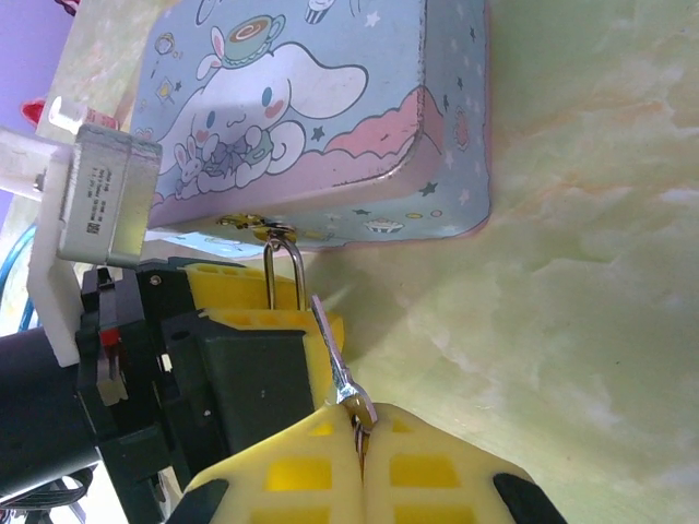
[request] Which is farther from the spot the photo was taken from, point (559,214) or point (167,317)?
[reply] It would be point (167,317).
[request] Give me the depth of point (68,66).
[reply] 55.0 centimeters from the camera.
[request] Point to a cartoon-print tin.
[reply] (317,120)
